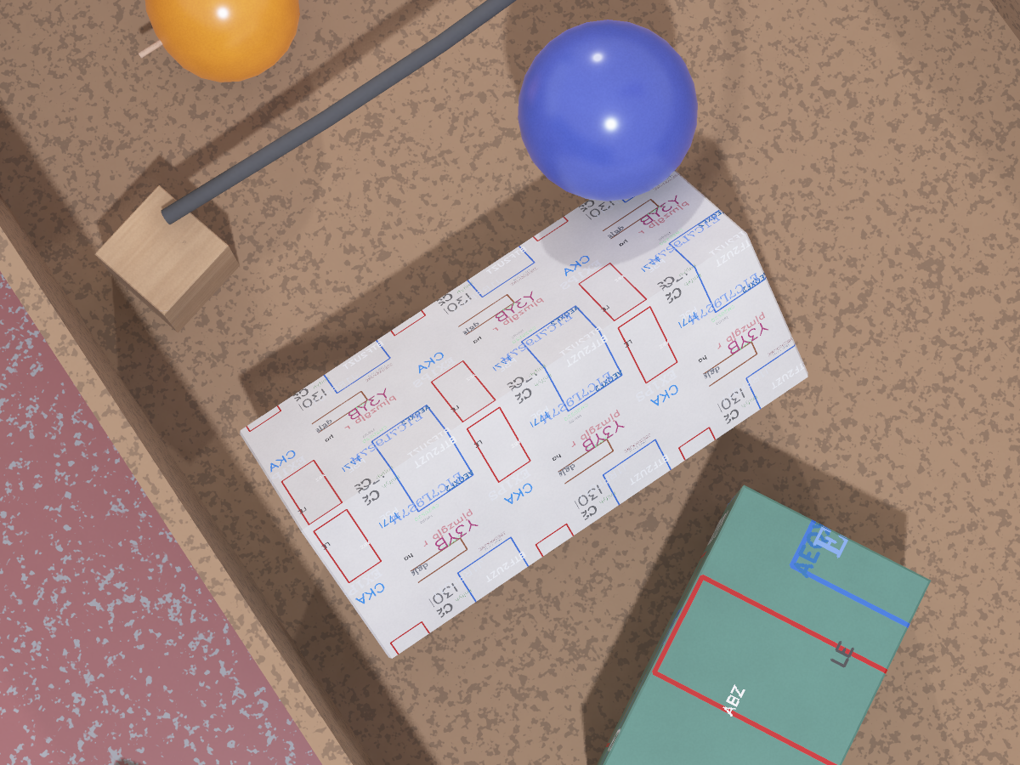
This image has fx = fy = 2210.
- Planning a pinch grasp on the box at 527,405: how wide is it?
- about 10.2cm
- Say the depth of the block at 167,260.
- about 86.1cm
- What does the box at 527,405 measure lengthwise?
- about 19.1cm
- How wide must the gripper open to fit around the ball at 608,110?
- about 6.5cm
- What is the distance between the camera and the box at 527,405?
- about 79.2cm
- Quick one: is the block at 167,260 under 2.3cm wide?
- no
